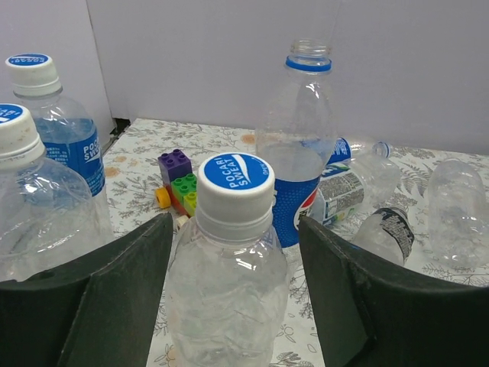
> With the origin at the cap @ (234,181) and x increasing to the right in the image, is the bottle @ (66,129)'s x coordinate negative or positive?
Negative
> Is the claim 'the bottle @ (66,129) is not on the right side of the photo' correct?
Yes
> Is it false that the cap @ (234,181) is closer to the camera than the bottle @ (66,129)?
No
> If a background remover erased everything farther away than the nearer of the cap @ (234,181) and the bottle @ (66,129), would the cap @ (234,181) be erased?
No
